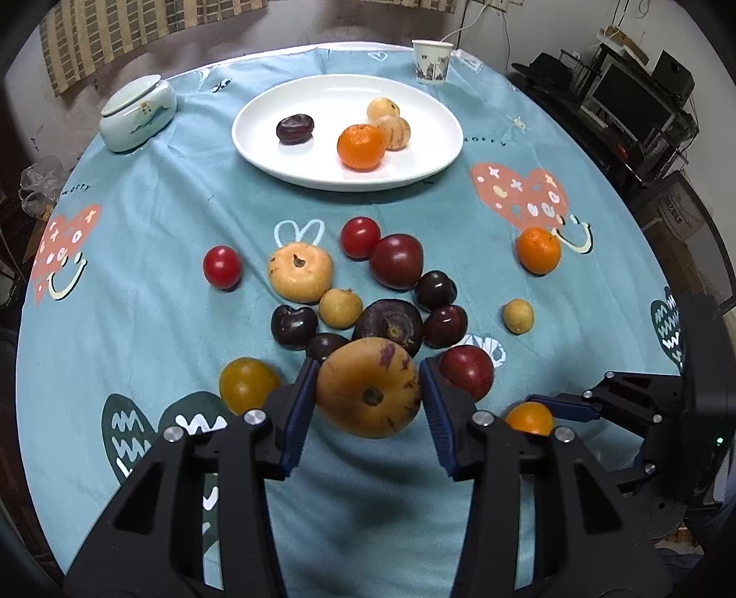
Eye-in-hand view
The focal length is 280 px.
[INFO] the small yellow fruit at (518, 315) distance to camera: 0.191 metres.
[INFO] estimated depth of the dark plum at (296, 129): 0.254 metres.
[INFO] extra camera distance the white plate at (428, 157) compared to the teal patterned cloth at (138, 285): 0.090 metres.
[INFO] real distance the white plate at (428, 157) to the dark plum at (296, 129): 0.144 metres.
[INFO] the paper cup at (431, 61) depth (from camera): 0.348 metres.
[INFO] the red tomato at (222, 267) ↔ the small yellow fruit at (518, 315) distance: 0.218 metres.
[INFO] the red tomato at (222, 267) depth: 0.180 metres.
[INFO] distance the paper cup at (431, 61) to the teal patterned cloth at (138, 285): 0.513 metres.
